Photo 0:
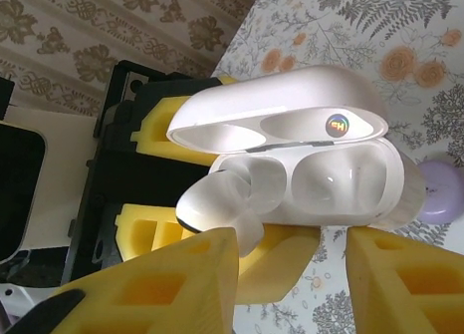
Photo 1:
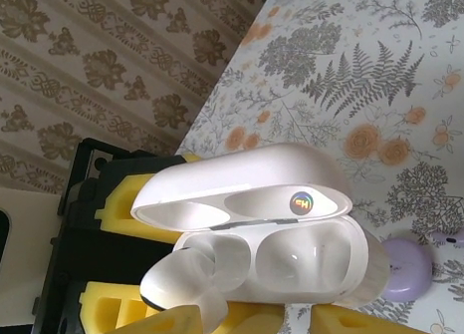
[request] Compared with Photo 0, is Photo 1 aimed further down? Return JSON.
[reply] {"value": "no"}
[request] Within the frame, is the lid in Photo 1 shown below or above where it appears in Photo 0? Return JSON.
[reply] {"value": "below"}
